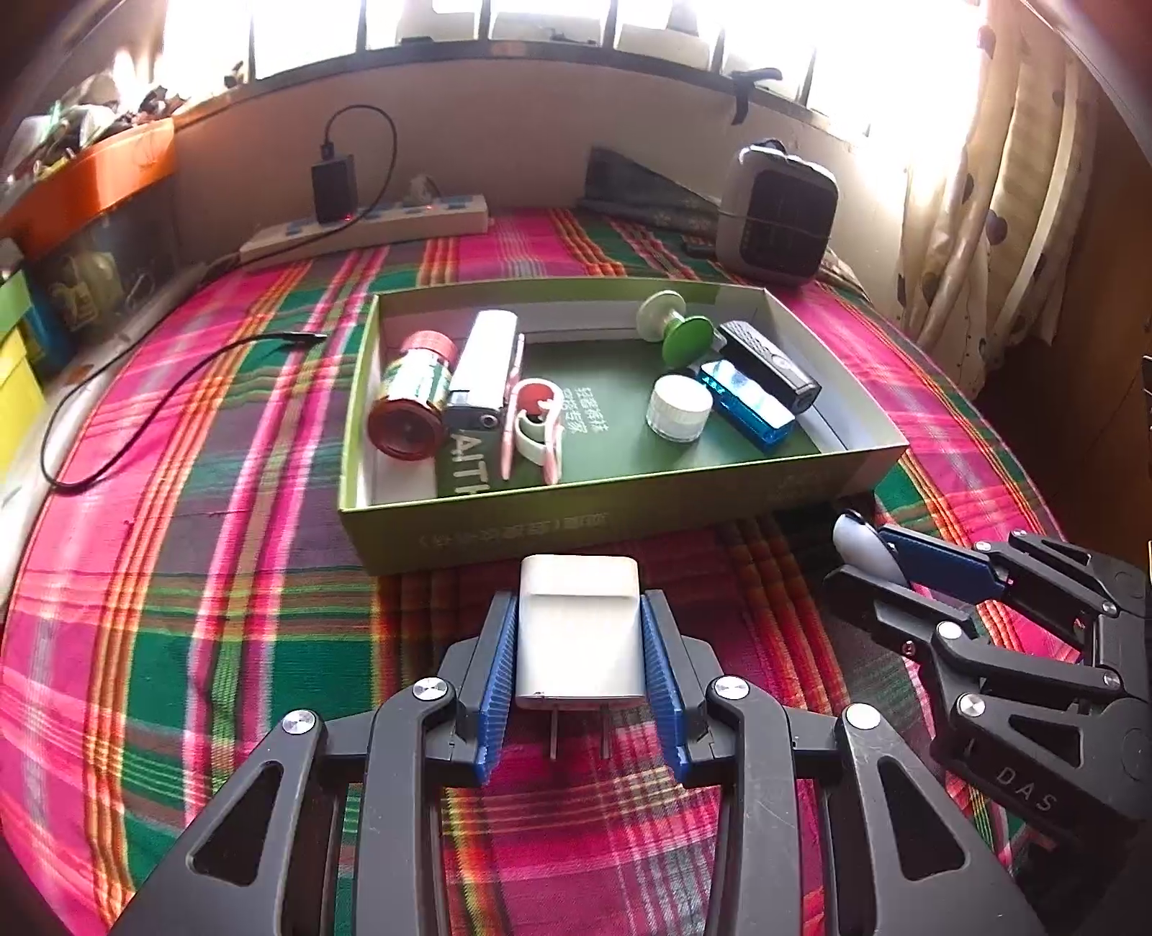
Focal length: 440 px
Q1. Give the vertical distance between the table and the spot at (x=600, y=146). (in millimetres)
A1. 85 millimetres

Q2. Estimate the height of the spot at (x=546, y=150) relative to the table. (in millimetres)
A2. 74 millimetres

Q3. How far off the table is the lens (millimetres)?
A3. 134 millimetres

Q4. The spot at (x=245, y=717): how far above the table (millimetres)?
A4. 0 millimetres

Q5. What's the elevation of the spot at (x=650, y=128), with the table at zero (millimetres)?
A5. 119 millimetres

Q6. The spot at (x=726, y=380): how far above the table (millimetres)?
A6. 18 millimetres

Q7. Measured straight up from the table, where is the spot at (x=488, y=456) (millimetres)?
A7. 0 millimetres

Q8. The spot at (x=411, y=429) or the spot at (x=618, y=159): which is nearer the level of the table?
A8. the spot at (x=411, y=429)

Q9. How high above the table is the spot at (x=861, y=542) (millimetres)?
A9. 39 millimetres

